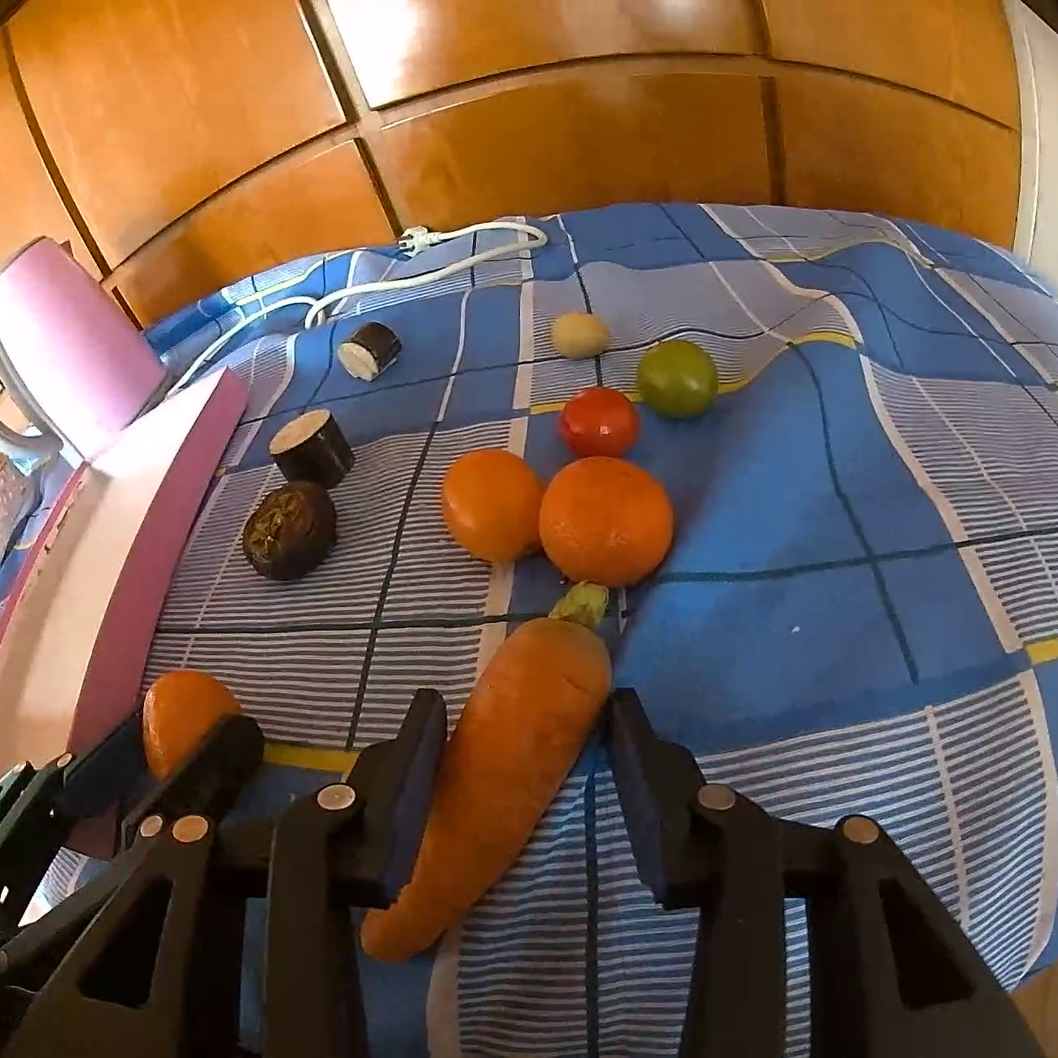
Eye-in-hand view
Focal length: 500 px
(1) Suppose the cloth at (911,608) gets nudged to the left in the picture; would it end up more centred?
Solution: yes
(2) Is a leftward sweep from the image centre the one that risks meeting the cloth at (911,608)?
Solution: no
